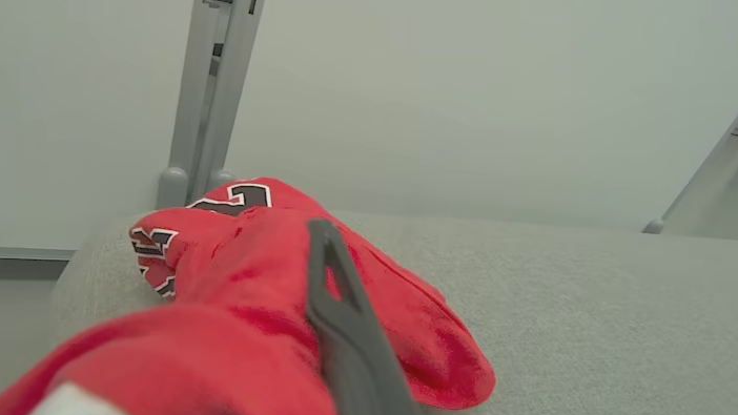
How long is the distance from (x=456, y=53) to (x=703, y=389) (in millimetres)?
502

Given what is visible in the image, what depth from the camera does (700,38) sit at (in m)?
0.925

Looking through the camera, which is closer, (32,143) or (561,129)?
(32,143)

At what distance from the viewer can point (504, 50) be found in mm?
798

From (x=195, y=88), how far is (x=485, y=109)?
0.454 meters

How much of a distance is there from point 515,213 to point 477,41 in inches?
14.67

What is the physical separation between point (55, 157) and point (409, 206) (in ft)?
1.843

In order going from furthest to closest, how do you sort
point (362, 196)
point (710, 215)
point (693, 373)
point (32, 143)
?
point (710, 215)
point (362, 196)
point (32, 143)
point (693, 373)

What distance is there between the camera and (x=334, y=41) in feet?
2.251

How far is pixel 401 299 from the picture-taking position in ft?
1.013

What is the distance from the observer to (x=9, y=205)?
24.95 inches

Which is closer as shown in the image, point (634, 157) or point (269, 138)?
point (269, 138)

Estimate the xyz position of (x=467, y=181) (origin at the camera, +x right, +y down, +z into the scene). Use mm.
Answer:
(165, -46, 926)

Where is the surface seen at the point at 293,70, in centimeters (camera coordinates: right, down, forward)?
(-10.1, -18.6, 68.9)

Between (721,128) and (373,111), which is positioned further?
(721,128)

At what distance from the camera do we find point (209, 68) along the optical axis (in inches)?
25.82

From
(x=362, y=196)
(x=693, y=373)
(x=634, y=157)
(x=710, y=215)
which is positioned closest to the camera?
(x=693, y=373)

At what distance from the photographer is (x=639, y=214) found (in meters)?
1.163

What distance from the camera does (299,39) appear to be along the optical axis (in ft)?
2.187

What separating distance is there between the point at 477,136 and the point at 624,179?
375mm

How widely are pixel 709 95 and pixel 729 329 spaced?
2.015ft

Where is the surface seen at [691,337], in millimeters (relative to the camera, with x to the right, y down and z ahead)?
(292, 119, 523)

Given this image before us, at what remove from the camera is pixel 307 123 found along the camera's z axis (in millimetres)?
742
